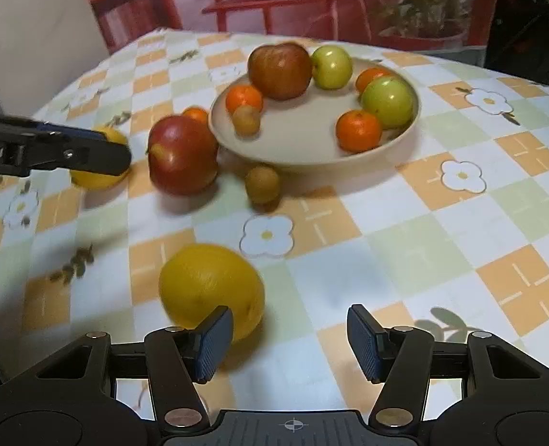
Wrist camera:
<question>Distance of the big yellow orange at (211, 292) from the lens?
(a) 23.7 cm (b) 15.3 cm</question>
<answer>b</answer>
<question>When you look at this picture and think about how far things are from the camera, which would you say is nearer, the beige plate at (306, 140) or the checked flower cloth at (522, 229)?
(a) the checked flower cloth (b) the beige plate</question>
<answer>a</answer>
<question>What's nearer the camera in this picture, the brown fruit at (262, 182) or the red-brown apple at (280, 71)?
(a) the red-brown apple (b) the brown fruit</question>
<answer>b</answer>
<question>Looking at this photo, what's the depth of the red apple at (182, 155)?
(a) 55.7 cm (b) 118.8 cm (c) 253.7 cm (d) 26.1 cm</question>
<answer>d</answer>
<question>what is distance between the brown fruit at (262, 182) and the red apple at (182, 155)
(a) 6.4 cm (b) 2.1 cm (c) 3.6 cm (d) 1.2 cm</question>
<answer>a</answer>
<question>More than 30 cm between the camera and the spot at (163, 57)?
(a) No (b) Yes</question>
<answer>b</answer>
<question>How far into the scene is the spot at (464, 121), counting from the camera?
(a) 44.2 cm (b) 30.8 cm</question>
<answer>b</answer>
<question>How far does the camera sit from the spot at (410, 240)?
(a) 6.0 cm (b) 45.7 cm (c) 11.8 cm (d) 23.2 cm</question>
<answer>d</answer>
